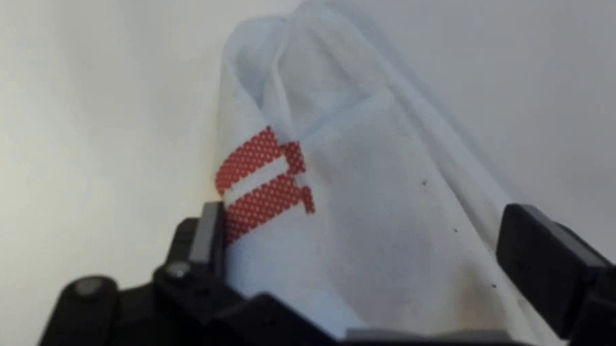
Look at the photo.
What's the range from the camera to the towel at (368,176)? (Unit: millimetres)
About 199 millimetres
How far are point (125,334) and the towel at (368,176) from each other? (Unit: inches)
About 4.6 inches
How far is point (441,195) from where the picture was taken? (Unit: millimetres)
About 200 millimetres
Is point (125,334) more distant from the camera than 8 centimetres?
Yep
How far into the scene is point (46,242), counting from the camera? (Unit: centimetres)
About 22.4 centimetres
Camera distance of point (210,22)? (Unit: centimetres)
About 20.0 centimetres
